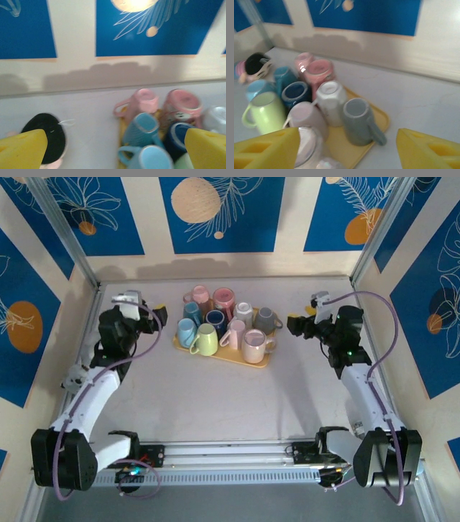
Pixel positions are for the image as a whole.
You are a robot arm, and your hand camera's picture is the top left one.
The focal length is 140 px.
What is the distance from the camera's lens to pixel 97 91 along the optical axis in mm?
533

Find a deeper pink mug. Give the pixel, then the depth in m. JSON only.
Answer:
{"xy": [181, 105], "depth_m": 0.331}

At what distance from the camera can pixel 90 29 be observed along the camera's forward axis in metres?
0.42

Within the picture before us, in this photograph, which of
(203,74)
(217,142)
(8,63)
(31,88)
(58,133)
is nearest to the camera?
(217,142)

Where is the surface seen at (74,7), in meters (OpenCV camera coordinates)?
(-0.106, -0.210, 0.376)

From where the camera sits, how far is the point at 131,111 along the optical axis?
37.3 centimetres

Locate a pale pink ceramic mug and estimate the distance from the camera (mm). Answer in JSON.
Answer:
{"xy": [143, 103], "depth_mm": 342}

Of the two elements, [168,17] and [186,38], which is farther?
[186,38]

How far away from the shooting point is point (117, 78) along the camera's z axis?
1.825 feet

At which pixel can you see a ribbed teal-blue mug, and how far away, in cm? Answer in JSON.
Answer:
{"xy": [141, 130], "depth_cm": 28.7}

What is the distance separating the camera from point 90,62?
48.9cm

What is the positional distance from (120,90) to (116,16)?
0.27 metres

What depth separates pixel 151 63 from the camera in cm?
54.5

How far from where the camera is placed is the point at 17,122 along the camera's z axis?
1.310ft

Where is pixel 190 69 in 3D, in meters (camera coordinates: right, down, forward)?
(0.342, -0.067, 0.607)

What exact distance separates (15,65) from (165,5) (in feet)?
1.66

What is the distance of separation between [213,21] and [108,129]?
51.8 centimetres

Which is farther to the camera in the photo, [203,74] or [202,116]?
[203,74]

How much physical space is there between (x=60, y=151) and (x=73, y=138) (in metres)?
0.08

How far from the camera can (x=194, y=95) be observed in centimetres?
36.6

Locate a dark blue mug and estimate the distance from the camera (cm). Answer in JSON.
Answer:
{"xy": [176, 135], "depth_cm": 30.2}
